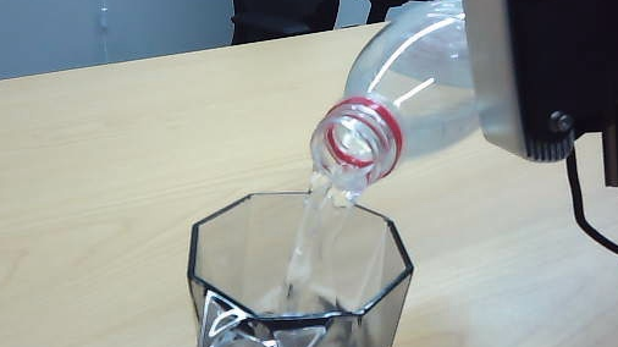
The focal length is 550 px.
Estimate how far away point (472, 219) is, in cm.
40.6
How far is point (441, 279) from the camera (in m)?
0.348
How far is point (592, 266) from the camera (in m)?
0.359
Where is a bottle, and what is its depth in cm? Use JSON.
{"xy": [406, 105], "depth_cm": 21.3}
